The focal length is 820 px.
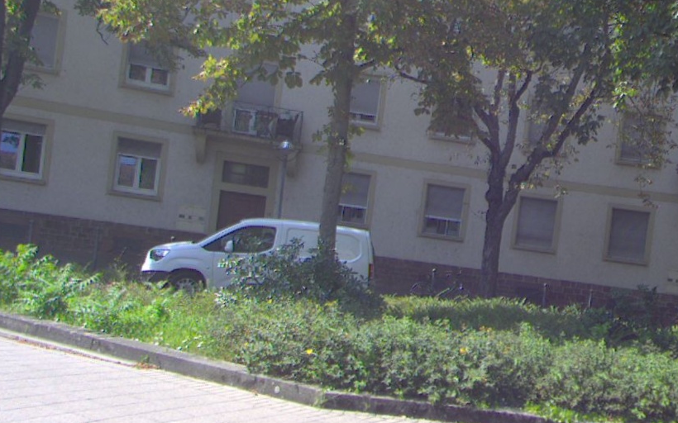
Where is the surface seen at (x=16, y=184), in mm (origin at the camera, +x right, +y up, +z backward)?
(-8708, 636, -25401)

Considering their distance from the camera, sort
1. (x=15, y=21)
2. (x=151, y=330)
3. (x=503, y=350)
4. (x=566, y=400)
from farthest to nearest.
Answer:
(x=15, y=21) > (x=151, y=330) > (x=503, y=350) > (x=566, y=400)

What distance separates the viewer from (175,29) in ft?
33.0

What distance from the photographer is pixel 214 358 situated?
8.10 meters

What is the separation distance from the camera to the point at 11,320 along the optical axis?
990 cm

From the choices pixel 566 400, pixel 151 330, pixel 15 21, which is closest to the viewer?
pixel 566 400

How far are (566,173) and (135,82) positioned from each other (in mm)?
13233

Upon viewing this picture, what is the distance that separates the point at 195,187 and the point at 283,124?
323 cm

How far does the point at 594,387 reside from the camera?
255 inches

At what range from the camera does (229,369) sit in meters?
7.55

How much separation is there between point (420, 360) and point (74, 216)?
67.2 feet

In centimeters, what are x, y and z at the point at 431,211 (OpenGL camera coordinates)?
(296, 0, -2626)

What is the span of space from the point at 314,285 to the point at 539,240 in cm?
1668

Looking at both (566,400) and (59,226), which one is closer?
(566,400)

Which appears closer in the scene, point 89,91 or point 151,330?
point 151,330

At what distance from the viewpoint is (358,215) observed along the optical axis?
1042 inches

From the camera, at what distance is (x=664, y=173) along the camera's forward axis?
80.6ft

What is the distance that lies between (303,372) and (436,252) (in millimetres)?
19244

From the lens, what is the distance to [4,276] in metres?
11.2

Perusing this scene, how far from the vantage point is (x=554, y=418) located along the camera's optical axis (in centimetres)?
618

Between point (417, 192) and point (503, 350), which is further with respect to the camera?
point (417, 192)

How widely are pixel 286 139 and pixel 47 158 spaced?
21.6 ft

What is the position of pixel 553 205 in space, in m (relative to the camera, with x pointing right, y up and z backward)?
(6.85, 0.24, -25.62)
